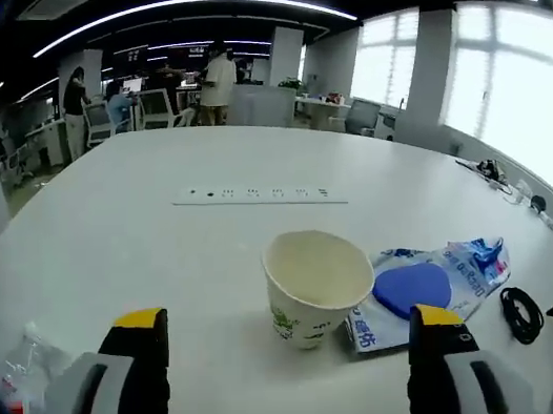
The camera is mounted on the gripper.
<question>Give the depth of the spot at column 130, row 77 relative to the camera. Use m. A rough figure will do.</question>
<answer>About 2.3 m</answer>
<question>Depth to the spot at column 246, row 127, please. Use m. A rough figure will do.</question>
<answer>About 0.8 m</answer>
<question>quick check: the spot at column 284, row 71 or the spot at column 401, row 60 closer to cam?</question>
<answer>The spot at column 401, row 60</answer>
